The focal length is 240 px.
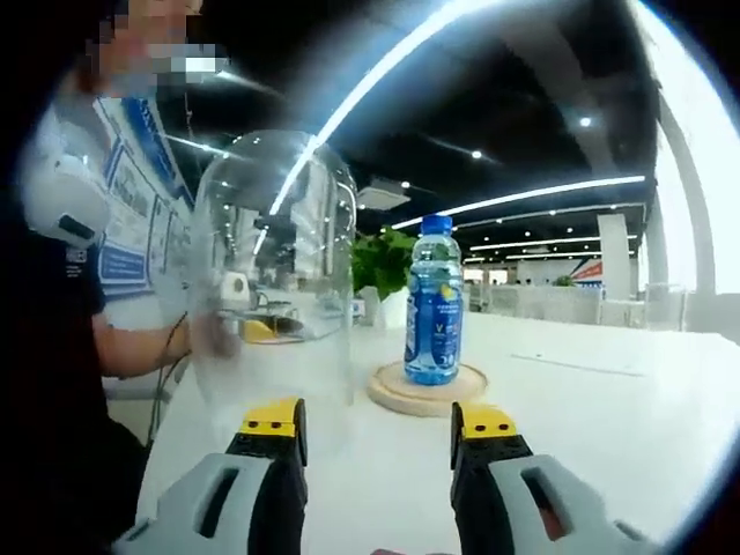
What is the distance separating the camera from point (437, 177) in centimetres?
354.6

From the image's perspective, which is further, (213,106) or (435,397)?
(213,106)

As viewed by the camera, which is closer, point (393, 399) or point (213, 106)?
point (393, 399)

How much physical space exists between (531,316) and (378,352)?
927 mm

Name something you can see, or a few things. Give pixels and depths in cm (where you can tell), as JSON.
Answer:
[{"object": "dome", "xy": [273, 266]}, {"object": "bottle", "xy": [435, 301], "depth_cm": 27.0}]

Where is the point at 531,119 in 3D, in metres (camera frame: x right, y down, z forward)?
(1.743, -1.885, 1.930)

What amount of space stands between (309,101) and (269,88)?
0.485 meters

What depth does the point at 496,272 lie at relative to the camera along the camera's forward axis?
4.823 m

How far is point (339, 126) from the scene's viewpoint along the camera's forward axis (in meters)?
2.557

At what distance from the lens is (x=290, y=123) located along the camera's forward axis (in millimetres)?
2394

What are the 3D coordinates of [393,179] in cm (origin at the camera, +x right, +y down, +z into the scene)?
(23.2, -169.4, 374.3)

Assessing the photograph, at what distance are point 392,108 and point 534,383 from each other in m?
2.857

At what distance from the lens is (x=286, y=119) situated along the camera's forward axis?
2.317m

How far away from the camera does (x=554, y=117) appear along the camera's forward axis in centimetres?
174.9

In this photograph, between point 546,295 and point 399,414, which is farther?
point 546,295

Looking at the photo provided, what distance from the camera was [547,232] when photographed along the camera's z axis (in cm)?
421.1

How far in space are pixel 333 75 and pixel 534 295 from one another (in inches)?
99.03

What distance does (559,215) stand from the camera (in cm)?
367.1
